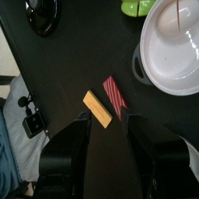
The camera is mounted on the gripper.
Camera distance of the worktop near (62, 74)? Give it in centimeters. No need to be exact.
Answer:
32 centimeters.
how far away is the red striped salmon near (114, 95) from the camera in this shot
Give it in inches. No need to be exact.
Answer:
10 inches.
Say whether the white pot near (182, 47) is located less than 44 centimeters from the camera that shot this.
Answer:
Yes.
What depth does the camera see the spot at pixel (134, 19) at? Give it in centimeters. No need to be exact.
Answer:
23 centimeters.
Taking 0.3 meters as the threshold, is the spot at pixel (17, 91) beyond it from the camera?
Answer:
Yes.
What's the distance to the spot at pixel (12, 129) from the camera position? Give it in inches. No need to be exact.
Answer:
24 inches.
